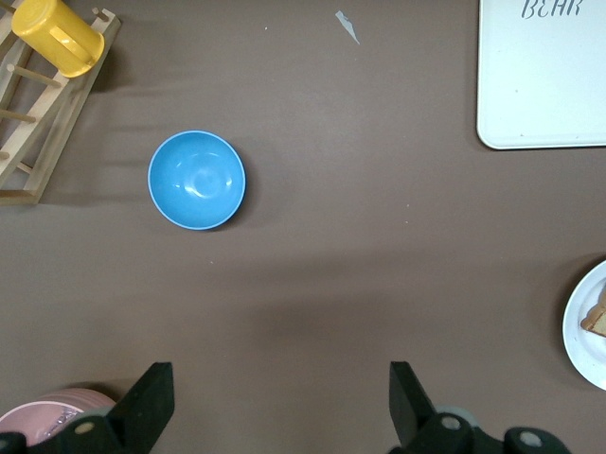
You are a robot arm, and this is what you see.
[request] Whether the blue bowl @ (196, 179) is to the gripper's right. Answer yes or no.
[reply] no
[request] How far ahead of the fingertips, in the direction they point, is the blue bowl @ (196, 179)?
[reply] 38.3 cm.
